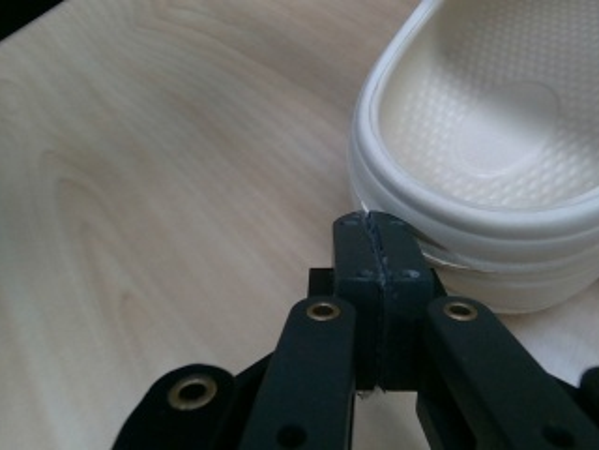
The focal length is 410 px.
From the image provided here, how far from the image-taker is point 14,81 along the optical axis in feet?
0.947

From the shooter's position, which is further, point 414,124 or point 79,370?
point 79,370

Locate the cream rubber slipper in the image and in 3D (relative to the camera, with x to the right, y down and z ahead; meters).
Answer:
[538, 141], at (0.078, -0.027, 0.126)

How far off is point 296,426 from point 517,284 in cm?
7.1

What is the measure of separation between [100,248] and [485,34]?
7.38 inches

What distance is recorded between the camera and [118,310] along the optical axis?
0.175 m

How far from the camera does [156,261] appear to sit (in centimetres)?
18.1

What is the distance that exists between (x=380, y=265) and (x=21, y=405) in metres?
0.162

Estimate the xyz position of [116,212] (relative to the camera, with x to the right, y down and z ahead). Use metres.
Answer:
(-0.087, -0.006, 0.203)

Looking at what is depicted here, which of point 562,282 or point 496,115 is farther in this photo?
point 496,115

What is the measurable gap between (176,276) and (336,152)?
0.087m

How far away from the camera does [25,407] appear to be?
6.53 inches

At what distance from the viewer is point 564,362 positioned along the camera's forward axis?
11.8cm

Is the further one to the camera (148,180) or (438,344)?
(148,180)

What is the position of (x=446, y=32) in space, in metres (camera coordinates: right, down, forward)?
(0.056, -0.073, 0.149)

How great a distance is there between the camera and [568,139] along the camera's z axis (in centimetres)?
11.8

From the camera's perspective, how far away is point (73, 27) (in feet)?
0.995

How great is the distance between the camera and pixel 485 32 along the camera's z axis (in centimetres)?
14.8
